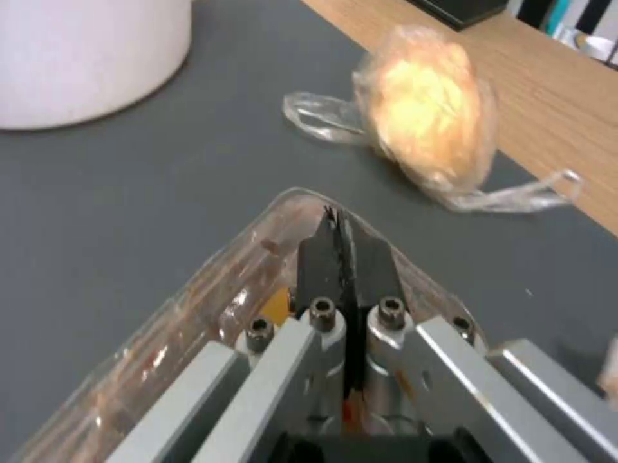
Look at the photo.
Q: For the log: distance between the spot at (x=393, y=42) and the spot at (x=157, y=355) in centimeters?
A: about 18.8 centimeters
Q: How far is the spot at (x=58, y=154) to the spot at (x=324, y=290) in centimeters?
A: about 19.9 centimeters
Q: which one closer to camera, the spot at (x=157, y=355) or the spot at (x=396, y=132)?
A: the spot at (x=157, y=355)
